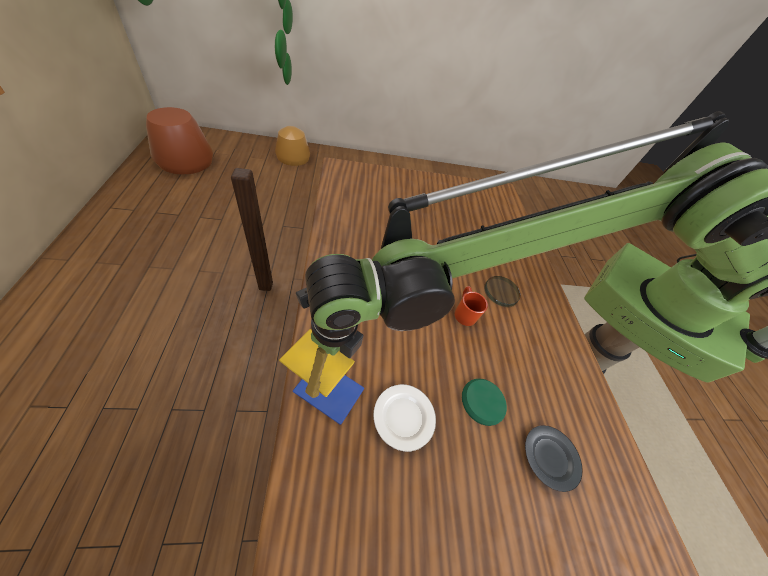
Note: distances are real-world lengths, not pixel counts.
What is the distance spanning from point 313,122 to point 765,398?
3.67 metres

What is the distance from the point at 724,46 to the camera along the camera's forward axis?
227.1 centimetres

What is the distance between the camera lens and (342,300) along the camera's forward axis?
35.4 centimetres

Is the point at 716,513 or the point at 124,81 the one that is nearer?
the point at 716,513

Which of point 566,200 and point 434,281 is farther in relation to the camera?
point 566,200

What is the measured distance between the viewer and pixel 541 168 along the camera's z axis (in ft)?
1.35

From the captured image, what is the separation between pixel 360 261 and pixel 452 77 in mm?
2598

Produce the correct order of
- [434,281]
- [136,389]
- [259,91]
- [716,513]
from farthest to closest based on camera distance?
[259,91]
[716,513]
[136,389]
[434,281]

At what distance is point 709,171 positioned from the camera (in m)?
0.42

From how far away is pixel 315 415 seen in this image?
25.92 inches

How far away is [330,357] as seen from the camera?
620 mm

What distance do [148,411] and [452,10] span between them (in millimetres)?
2896

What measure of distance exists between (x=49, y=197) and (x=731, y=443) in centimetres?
391.2

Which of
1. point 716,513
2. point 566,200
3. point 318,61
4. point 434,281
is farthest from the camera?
point 566,200

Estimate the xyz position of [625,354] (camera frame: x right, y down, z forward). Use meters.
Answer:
(0.837, 0.230, 1.065)

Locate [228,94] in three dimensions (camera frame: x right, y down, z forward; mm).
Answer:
(-1230, -1531, 2433)

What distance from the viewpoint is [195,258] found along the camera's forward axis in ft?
5.88

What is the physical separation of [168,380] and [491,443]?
4.548 ft

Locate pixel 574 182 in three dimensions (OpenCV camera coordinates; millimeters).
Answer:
(1950, -1080, 3148)

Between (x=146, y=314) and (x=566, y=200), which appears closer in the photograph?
(x=146, y=314)

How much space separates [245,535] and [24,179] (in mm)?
1966

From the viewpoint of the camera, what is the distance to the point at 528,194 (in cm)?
285.3

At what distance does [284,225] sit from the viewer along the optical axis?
207.7 centimetres
